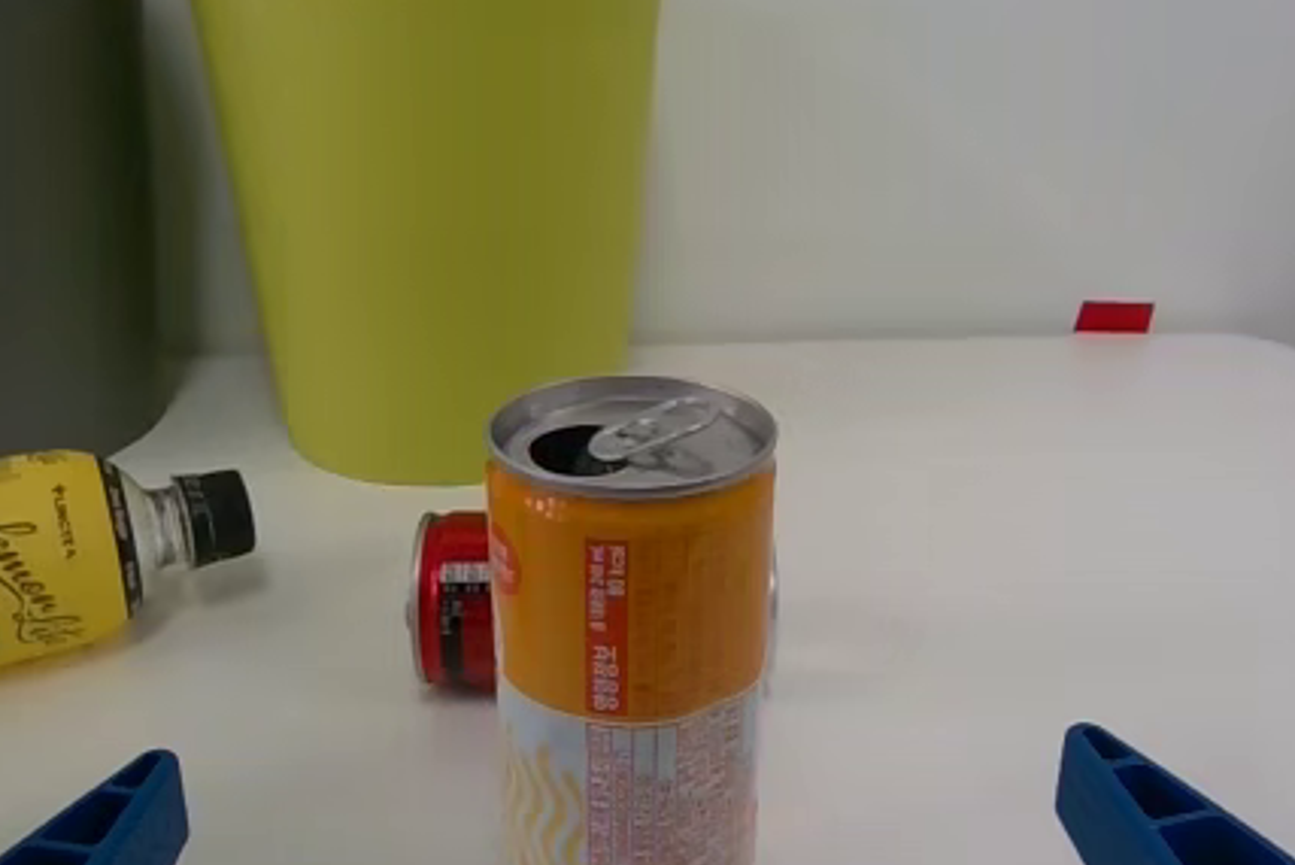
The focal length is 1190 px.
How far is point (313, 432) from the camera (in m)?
0.511
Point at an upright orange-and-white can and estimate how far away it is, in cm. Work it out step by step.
Location: (635, 714)
Opposite edges: (501, 717), (753, 717)
Apparent size = 753 - 501 = 252 px
True size ~ 4.7 cm
Depth = focal length * true size / apparent size = 1190 * 4.7 / 252 = 22.2 cm
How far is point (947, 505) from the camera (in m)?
0.483
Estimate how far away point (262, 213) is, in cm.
47.2
